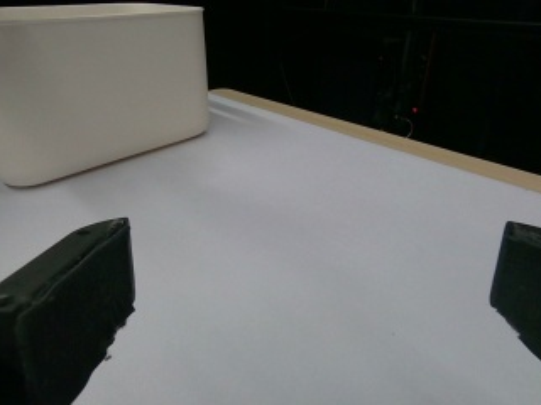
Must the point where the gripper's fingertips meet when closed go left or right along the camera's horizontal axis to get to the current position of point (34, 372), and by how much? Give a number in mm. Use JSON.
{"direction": "left", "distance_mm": 47}

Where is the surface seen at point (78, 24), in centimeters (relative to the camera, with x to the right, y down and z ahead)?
(-16.9, -15.7, 32.3)

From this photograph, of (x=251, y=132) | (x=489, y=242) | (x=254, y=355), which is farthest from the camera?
(x=251, y=132)

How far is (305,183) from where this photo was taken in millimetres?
369

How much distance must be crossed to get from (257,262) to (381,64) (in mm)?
1585

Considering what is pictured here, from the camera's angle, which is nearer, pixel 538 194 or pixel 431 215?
pixel 431 215

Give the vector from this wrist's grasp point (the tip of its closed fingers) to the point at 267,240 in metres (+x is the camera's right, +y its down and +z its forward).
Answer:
(-0.012, 0.023, 0.177)

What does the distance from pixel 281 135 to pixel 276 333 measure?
318mm

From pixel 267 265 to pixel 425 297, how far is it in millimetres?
106

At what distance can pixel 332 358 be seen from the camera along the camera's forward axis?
0.646 feet

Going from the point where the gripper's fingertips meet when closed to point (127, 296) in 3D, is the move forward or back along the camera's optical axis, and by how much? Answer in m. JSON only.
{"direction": "back", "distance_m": 0.024}

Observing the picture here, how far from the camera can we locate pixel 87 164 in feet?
1.26

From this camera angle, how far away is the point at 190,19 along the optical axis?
391 millimetres

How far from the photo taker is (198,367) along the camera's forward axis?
194 mm

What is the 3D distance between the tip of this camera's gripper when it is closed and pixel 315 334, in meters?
0.12

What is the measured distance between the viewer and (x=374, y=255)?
0.890 feet

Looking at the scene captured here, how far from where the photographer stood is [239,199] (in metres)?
0.34

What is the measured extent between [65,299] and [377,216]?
28.2cm

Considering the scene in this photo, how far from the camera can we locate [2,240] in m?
0.29

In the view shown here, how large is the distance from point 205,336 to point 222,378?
29 mm

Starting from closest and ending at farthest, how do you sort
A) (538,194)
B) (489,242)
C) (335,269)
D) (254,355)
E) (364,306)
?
(254,355)
(364,306)
(335,269)
(489,242)
(538,194)

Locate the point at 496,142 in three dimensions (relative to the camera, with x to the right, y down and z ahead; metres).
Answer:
(0.941, -0.250, 1.511)

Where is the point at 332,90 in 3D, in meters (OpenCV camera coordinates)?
(0.293, -0.534, 1.740)

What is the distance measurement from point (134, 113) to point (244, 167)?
5.16 inches

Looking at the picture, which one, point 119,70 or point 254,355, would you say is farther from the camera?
point 119,70

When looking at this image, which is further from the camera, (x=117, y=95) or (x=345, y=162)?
(x=345, y=162)

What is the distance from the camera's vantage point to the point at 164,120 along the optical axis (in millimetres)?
425
